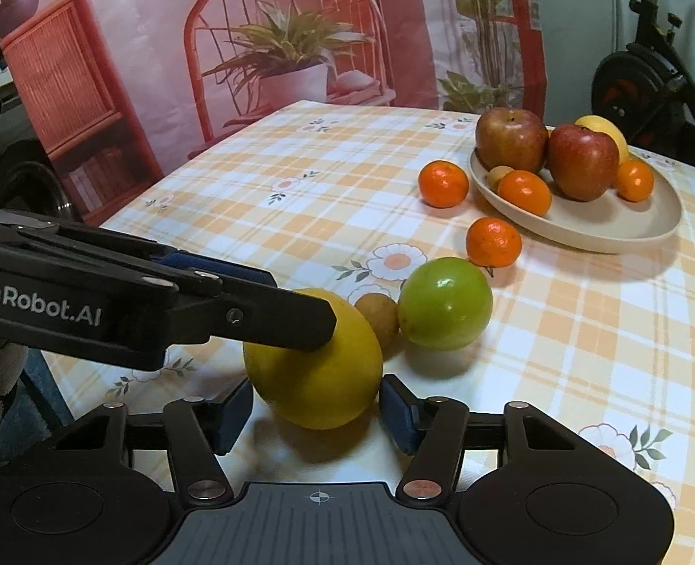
Input: How far does point (318,352) lie from the point of view of this shot, in inches? Roughly is fine. Tell me briefly.
Output: 5in, roughly.
Input: How much is the distance from point (164,211) to point (188,484), in inches? Roughly is fine. Tell me briefly.
Output: Straight line: 16in.
Input: What's the distance to point (214,114) from the camera position, in inches? Roughly is fine. Tell me briefly.
Output: About 25in from the camera.
Input: From the camera, how far is point (188,484), in inches? Roughly is fine. Tell me briefly.
Output: 2in.
Input: Point (372,176) is how far from the camera, in inches? Roughly is fine. Tell me briefly.
Output: About 14in from the camera.
Input: From where this photo was taken, how far away is point (87,37), in inches? Roughly is fine. Tell me briefly.
Output: Around 17in.
Input: From the camera, how far is point (164,211), in inches? Roughly is fine. Tell me briefly.
Output: It's 15in away.
